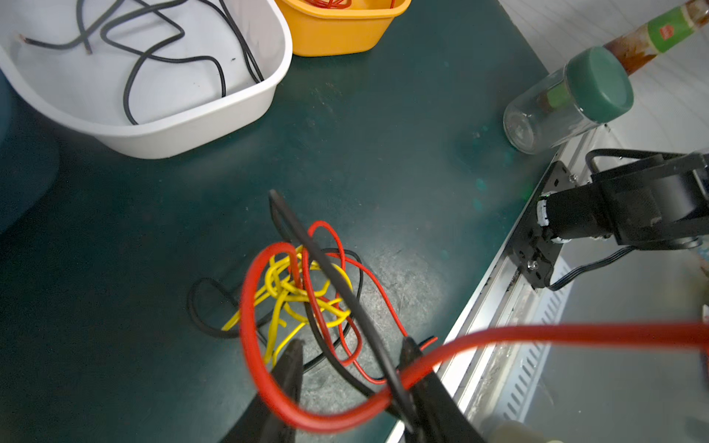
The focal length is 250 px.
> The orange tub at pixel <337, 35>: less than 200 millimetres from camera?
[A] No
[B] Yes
A
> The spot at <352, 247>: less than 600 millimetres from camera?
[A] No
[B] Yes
B
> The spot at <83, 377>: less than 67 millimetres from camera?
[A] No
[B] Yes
A
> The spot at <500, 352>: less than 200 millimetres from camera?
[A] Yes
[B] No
B
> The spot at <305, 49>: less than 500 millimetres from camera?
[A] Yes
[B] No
A
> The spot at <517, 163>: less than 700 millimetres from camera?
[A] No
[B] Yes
B
